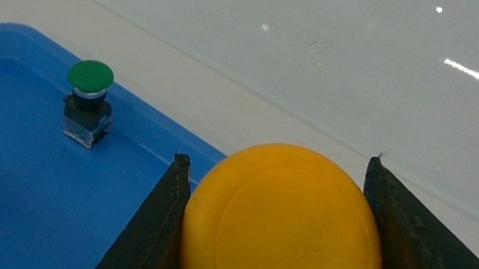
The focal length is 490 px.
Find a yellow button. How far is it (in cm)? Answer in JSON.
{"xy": [281, 252], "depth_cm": 8.0}
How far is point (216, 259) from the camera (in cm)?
7.8
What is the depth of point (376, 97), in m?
0.54
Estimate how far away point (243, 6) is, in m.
0.58
